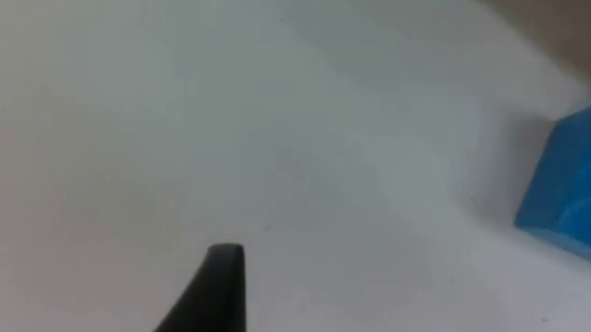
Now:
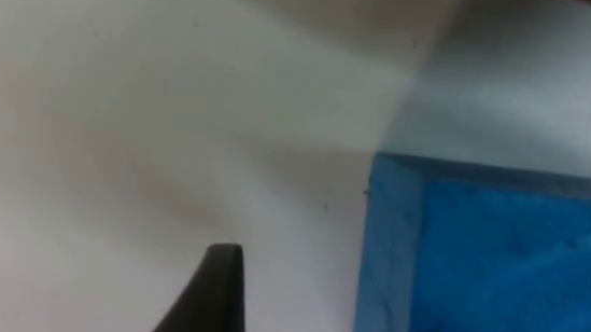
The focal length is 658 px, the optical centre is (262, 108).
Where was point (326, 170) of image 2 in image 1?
[532, 122]
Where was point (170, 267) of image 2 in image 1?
[436, 146]
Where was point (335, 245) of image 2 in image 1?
[526, 160]
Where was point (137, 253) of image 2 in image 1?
[421, 134]
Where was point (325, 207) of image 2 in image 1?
[526, 140]
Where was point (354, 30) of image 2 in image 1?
[565, 58]
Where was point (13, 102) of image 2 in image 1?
[381, 45]
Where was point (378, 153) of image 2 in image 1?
[561, 121]
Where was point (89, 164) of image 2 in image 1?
[410, 85]
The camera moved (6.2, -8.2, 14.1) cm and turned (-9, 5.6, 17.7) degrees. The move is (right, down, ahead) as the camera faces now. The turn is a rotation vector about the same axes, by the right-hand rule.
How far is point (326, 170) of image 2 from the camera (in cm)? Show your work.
Match in image 1: (532, 122)
Lens distortion: small
With the camera's turn undone = (532, 122) rotated by (9, -5.6, -17.7) degrees = (441, -51)
Disparity in y = -51 - 170 = -221 px
Pixels from centre = -51 - 108 = -159 px
Depth = (focal length * move down - pixels from centre * move ahead) / disparity = (658 * (-8.2) - (-159) * 14.1) / (-221) = (-5395.6 - (-2241.9)) / (-221) = -3153.7 / (-221) = 14.3 cm
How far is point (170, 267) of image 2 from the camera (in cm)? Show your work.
Match in image 1: (436, 146)
Lens distortion: small
With the camera's turn undone = (436, 146) rotated by (9, -5.6, -17.7) degrees = (358, 0)
Disparity in y = 0 - 267 = -267 px
Pixels from centre = 0 - 108 = -108 px
Depth = (focal length * move down - pixels from centre * move ahead) / disparity = (658 * (-8.2) - (-108) * 14.1) / (-267) = (-5395.6 - (-1522.8)) / (-267) = -3872.8 / (-267) = 14.5 cm
